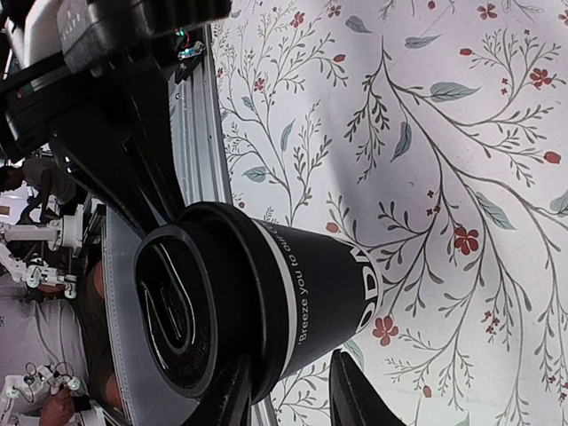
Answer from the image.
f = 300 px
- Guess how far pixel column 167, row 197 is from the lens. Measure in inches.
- about 5.3 in
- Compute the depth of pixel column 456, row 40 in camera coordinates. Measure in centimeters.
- about 15.0 cm
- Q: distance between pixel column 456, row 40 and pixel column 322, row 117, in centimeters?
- about 11.5 cm
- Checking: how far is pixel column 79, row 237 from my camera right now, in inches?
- about 33.0 in
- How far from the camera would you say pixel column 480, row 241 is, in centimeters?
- about 13.8 cm
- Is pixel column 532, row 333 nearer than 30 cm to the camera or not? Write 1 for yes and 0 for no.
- 1
